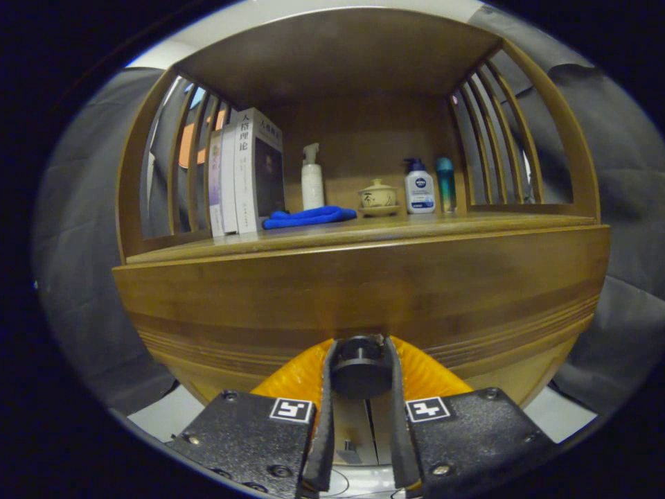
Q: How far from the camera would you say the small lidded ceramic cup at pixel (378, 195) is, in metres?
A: It's 0.401 m away.
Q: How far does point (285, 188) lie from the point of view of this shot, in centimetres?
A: Estimated at 48.6 cm.
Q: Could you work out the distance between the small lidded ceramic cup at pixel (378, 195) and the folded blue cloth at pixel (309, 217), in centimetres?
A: Roughly 14.0 cm in a straight line.
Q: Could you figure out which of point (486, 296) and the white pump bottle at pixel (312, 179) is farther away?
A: The white pump bottle at pixel (312, 179) is more distant.
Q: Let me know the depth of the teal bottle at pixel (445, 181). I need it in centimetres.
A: It's about 41.7 cm away.
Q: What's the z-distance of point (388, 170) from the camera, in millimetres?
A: I'd estimate 446 mm.
